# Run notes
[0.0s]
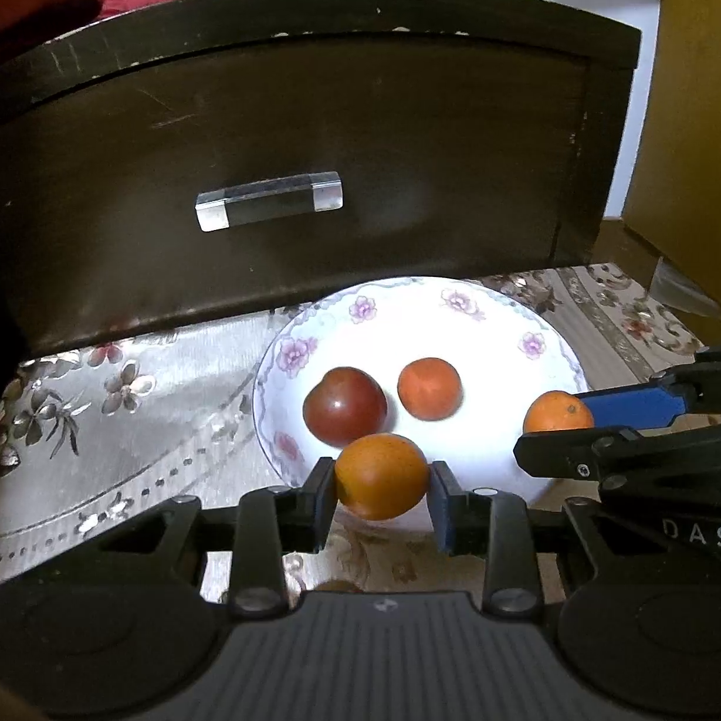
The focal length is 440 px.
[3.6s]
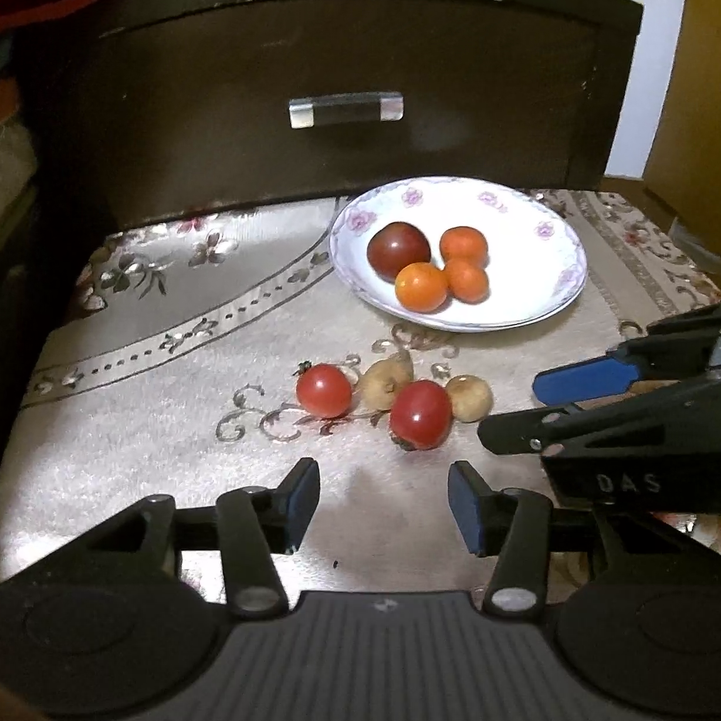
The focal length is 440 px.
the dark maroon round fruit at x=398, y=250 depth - 276 millimetres.
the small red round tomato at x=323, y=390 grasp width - 28 millimetres.
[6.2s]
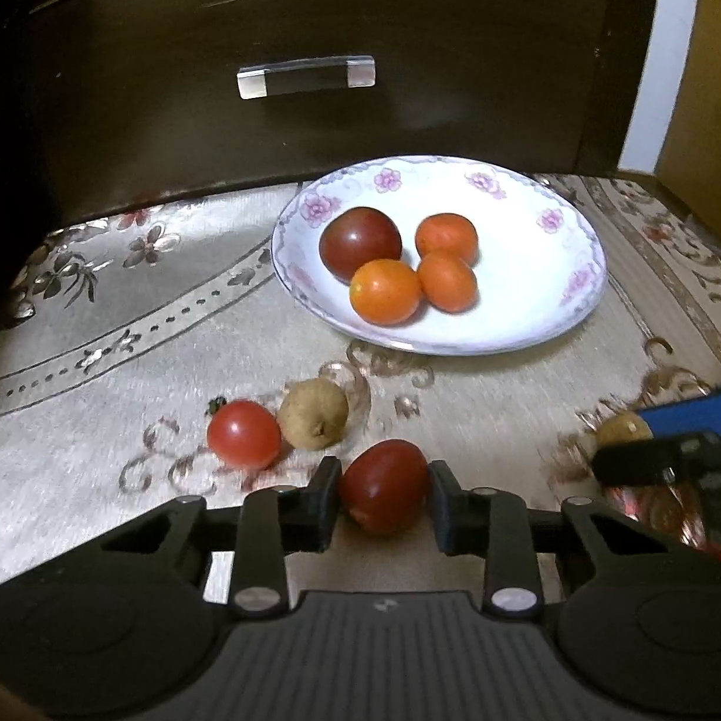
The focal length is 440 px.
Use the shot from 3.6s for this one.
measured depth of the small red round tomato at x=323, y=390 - 225 millimetres.
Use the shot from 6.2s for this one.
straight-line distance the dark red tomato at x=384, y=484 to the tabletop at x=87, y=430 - 153 millimetres.
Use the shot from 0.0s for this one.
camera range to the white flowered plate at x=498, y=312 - 278 millimetres.
